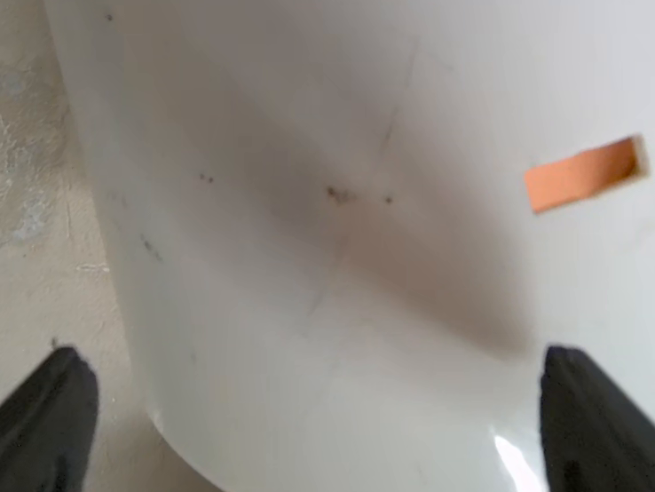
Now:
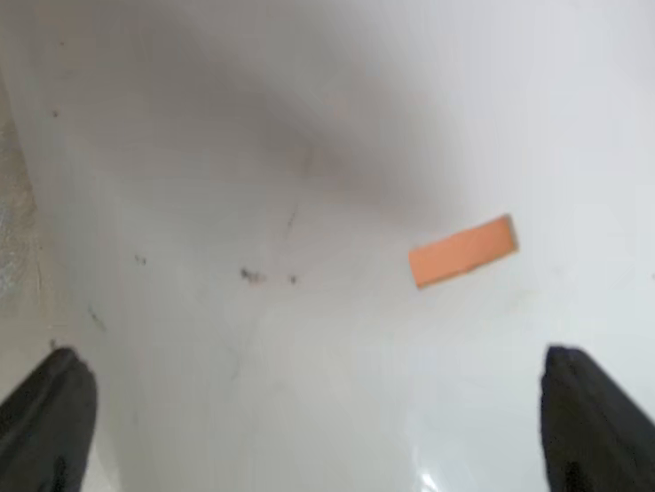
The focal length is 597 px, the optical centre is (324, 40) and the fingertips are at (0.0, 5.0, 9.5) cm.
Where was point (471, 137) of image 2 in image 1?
[593, 47]
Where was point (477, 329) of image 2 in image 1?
[597, 263]
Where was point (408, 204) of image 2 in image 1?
[524, 118]
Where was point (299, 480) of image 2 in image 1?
[382, 426]
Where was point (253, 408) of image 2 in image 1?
[333, 345]
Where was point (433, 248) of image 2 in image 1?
[552, 168]
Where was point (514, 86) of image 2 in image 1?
out of view
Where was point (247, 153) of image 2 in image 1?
[335, 58]
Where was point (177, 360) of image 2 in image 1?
[246, 291]
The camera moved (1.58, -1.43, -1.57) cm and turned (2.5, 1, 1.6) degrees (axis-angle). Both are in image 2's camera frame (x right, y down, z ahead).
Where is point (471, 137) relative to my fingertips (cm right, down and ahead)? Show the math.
Same point in image 1: (593, 47)
Lens distortion: small
Corrected for the turn = (593, 47) rotated by (-2.5, -1, -1.6) degrees = (581, 66)
Disparity in x = 581 − 471 = 110 px
Pixels from centre = 581 − 324 = 257 px
Depth = (focal length × move right − pixels from centre × move ahead) ÷ disparity = (597 × 1.58 − 257 × (-1.57)) ÷ 110 = (943.26 − (-403.49)) ÷ 110 = 1346.75 ÷ 110 = 12.2 cm
Right of the camera = (x − centre x) × depth ÷ focal length = (471 − 324) × 12.2 ÷ 597 = 3.0 cm
Down from the camera = (y − centre y) × depth ÷ focal length = (137 − 40) × 12.2 ÷ 597 = 2.0 cm
Offset = (right, down, depth) − fingertips = (3.0, 2.0, 12.2) − (0.0, 5.0, 9.5) = (3.0, -3.0, 2.7) cm
Between the fingers? no
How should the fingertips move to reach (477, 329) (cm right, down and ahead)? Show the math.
Same point in image 1: (597, 263)
Lens distortion: small
Corrected for the turn = (597, 263) rotated by (-2.5, -1, -1.6) degrees = (596, 284)
Disparity in x = 596 − 477 = 119 px
Pixels from centre = 596 − 324 = 272 px
Depth = (focal length × move right − pixels from centre × move ahead) ÷ disparity = (597 × 1.58 − 272 × (-1.57)) ÷ 119 = (943.26 − (-427.04)) ÷ 119 = 1370.3 ÷ 119 = 11.5 cm
Right of the camera ≈ 3.0 cm
Down from the camera ≈ 5.2 cm
Offset = (right, down, depth) − fingertips = (3.0, 5.2, 11.5) − (0.0, 5.0, 9.5) = (3.0, 0.2, 2.0) cm
Between the fingers? no
